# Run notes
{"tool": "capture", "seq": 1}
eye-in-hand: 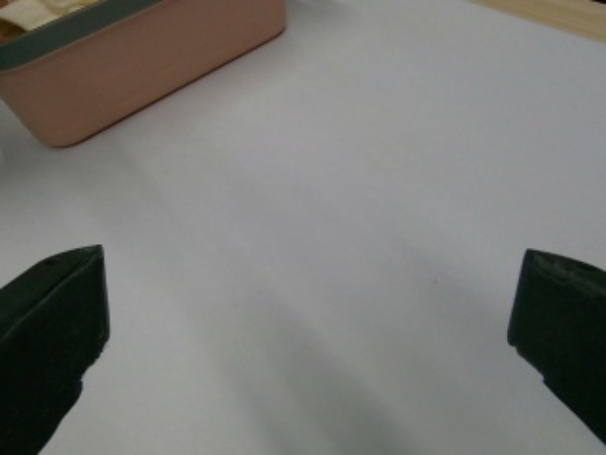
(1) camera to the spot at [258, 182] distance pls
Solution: around 271 millimeters
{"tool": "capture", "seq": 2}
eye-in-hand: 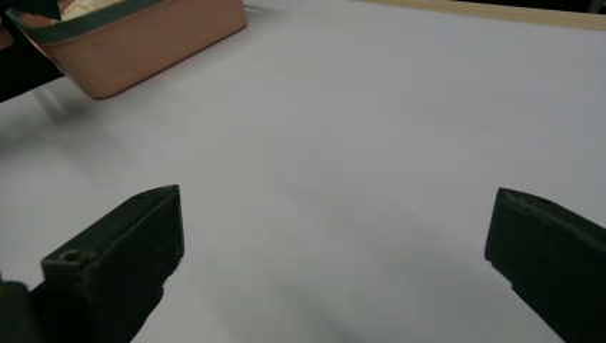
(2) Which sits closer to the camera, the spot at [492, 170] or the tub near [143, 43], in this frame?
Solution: the spot at [492, 170]
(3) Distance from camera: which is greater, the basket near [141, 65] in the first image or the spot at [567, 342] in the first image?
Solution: the basket near [141, 65] in the first image
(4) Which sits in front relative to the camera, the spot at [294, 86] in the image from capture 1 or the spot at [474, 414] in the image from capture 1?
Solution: the spot at [474, 414] in the image from capture 1
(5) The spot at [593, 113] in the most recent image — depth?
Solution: around 224 millimeters
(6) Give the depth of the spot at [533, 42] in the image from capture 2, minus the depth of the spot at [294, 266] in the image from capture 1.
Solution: 75 millimeters
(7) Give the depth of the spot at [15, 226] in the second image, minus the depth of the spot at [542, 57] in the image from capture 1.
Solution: -71 millimeters
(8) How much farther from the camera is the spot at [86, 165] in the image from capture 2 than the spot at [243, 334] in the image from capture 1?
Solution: 84 millimeters
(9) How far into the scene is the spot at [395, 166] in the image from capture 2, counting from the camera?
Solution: around 222 millimeters
